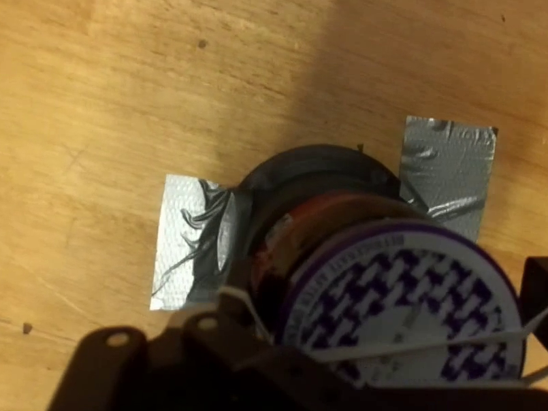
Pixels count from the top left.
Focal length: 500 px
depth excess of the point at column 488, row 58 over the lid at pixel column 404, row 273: 11 cm.
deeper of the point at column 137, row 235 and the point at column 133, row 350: The point at column 137, row 235.
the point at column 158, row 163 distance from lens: 25 cm.
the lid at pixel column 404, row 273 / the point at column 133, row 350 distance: 7 cm.
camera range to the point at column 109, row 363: 10 cm.
